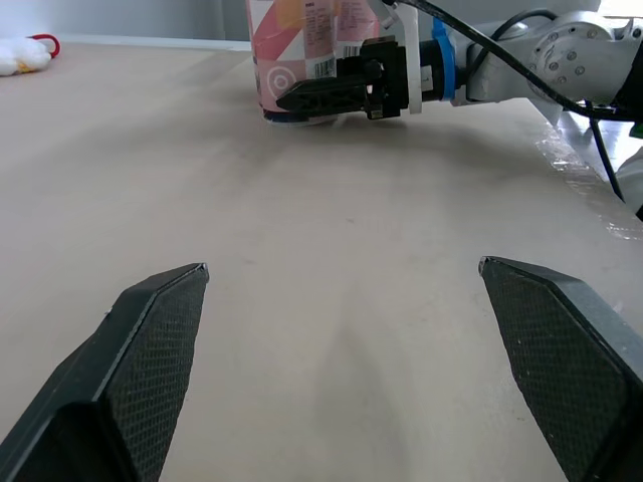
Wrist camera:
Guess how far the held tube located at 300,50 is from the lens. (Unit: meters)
about 0.315 meters

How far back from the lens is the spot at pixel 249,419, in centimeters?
about 13.0 centimeters

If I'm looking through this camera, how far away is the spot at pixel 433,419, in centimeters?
about 13.4 centimeters

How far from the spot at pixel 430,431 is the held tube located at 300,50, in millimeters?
about 288 millimeters

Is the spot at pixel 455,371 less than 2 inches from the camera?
no

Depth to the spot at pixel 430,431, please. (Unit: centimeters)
about 13.0 centimeters

